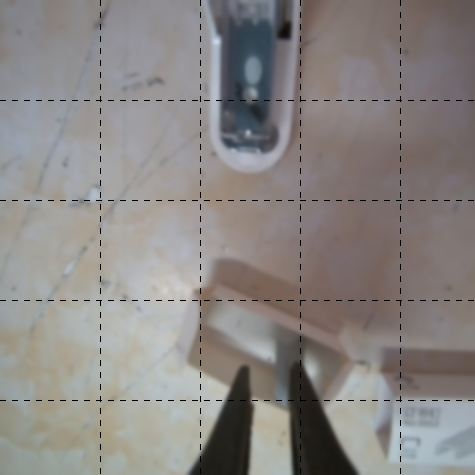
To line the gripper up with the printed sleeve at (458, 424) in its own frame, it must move eighteen millimetres down.
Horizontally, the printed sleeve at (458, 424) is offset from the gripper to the right.
